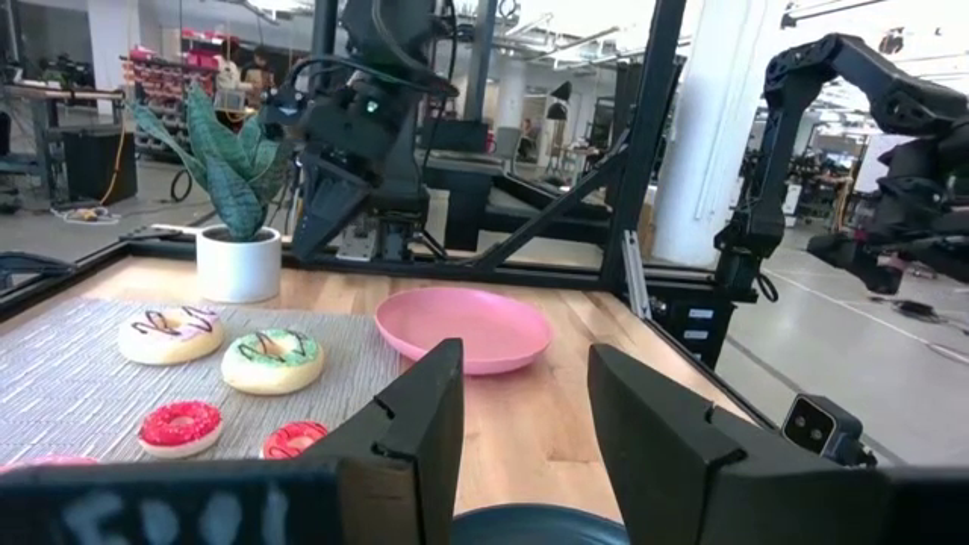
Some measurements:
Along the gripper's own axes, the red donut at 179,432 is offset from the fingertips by 22 cm to the left, 15 cm down and 17 cm forward.
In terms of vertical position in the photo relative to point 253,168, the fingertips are further down.
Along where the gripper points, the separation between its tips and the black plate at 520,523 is 13 cm.
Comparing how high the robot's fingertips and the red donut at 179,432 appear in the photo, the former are higher.
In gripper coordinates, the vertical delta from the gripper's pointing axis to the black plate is 19 cm down.
